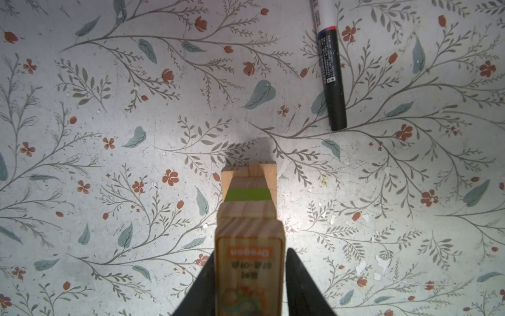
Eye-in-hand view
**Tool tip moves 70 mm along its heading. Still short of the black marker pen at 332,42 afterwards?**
Yes.

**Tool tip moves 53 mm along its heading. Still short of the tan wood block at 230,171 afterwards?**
Yes.

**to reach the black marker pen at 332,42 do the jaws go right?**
Yes.

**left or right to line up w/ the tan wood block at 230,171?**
Easy: left.

